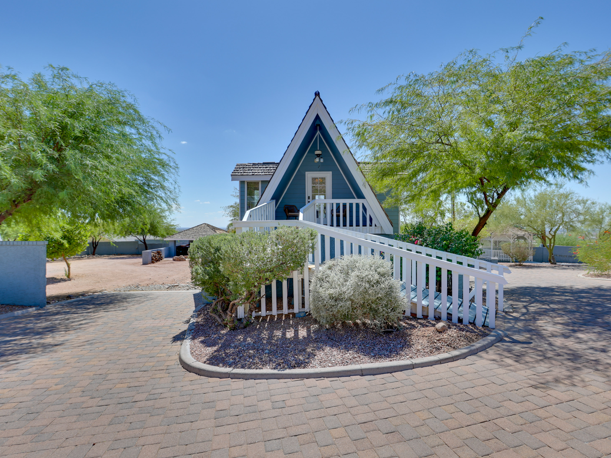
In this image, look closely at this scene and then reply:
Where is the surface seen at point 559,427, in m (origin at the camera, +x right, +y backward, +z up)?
(2.12, -2.26, -1.65)

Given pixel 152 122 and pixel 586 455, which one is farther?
pixel 152 122

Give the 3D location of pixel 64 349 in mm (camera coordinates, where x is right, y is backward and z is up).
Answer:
(-3941, -4787, -1982)

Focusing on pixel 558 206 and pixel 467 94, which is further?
pixel 558 206

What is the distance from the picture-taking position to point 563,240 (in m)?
29.8

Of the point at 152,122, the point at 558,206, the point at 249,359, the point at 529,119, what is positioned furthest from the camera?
the point at 558,206

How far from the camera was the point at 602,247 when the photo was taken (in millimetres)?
11310

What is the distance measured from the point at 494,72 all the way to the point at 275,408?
9.85m

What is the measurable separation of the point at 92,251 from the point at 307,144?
3646 cm

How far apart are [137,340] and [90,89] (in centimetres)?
771

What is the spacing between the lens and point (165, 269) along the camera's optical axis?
19781 mm

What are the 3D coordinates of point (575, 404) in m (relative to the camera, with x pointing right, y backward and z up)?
(2.53, -2.53, -1.64)

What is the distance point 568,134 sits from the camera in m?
7.09

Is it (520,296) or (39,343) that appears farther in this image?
(520,296)

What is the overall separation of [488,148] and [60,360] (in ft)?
31.3

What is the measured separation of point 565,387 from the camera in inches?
111

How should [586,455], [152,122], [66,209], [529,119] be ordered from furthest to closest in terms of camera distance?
[152,122], [66,209], [529,119], [586,455]

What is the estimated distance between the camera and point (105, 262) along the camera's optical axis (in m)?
25.8

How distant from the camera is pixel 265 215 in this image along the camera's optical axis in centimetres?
938

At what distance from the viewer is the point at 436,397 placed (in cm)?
278

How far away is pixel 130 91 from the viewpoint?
372 inches

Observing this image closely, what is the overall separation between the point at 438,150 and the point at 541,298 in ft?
15.3

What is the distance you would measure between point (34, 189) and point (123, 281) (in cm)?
810
